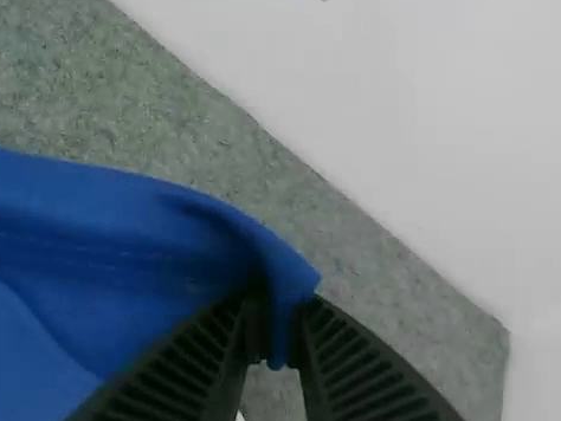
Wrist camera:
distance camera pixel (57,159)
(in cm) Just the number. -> 35.5
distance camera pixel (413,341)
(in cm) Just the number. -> 51.4
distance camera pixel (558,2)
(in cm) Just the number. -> 34.2
